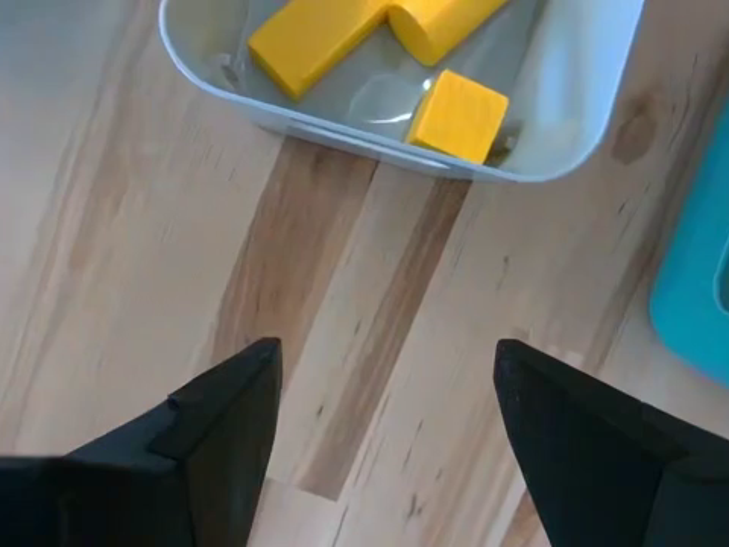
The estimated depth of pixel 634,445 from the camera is 64 mm.
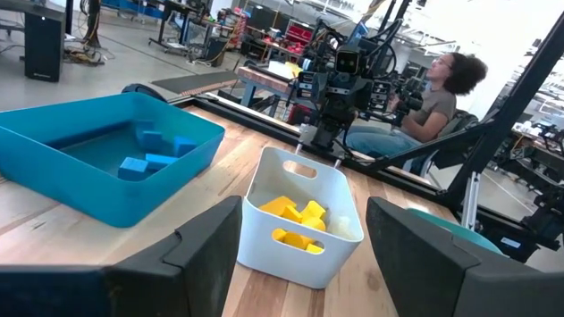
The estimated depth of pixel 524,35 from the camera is 3199 mm.
